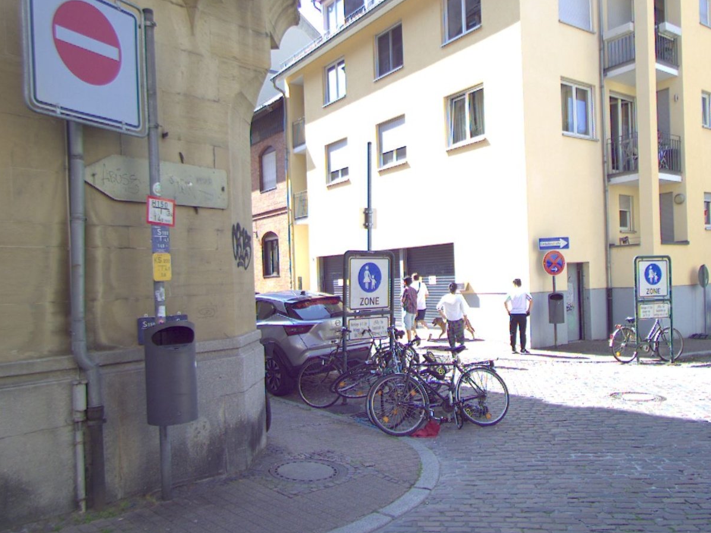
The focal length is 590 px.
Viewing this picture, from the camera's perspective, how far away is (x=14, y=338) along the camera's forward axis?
396 centimetres

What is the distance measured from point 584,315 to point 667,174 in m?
4.43

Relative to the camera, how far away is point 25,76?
11.8ft

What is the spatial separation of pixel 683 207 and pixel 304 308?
11.8 metres

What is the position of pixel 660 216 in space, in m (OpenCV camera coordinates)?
(8.61, -1.35, 16.26)

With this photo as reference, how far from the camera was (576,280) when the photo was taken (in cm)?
1549

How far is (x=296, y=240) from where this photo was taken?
23.9 meters

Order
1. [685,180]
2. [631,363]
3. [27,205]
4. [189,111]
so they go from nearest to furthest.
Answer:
[27,205], [189,111], [631,363], [685,180]

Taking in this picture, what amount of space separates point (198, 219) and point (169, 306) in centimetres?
75

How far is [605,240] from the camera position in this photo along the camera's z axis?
1575 cm

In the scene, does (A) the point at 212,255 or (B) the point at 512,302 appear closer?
(A) the point at 212,255

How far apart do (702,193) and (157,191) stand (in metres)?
16.7

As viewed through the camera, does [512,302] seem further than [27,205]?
Yes

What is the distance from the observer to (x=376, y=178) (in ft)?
61.9

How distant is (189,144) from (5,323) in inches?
74.3

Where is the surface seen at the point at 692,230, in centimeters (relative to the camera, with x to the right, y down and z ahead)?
(937, -95, 1599)

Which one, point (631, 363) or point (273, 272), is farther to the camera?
point (273, 272)

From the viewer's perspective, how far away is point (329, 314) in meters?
9.51

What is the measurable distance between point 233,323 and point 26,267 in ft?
5.75

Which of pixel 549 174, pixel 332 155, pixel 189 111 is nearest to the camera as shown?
pixel 189 111

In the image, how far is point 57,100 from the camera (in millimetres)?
3908

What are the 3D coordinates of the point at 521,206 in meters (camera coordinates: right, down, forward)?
(4.00, -1.38, 14.05)

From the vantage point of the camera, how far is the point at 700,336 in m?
14.0
